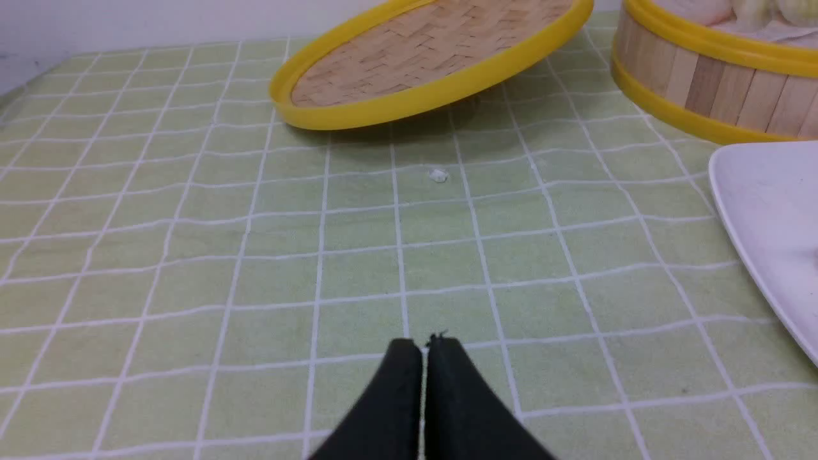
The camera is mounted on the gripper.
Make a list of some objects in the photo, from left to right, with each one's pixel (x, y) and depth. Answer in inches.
bamboo steamer basket: [716, 86]; 15.1 in
white plate: [765, 195]; 13.6 in

